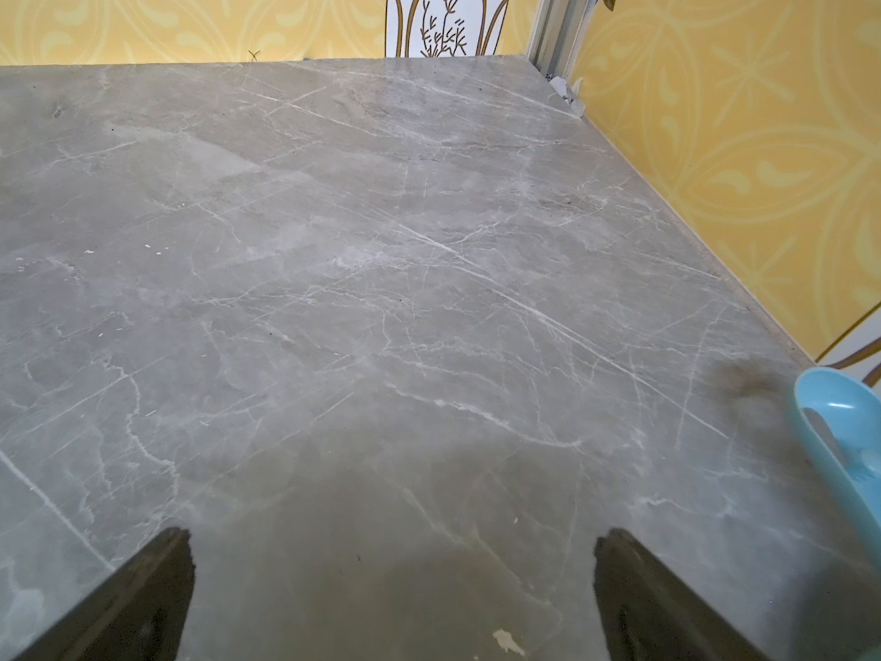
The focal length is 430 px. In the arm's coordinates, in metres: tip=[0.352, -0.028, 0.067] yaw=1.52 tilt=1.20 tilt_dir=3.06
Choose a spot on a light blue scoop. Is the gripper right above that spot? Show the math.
Light blue scoop: at (870, 484)
Spot straight below the gripper: (370, 608)
Offset right in the image: about 0.178 m
Offset up in the image: about 0.033 m
Image right, in the arm's axes = (cos(yaw), sin(yaw)) = (cos(1.52), sin(1.52)) = (0.051, 0.999)
Image up, in the arm's axes = (-sin(yaw), cos(yaw)) = (-0.999, 0.051)
Move = offset right * image right + offset up * image up = 0.178 * (0.051, 0.999) + 0.033 * (-0.999, 0.051) = (-0.024, 0.180) m
New position = tip + move = (0.352, -0.028) + (-0.024, 0.180) = (0.328, 0.152) m
Distance to move = sqrt((-0.024)^2 + 0.180^2) = 0.182 m
Lined up (within 0.02 m)? 0.182 >= 0.02, so no
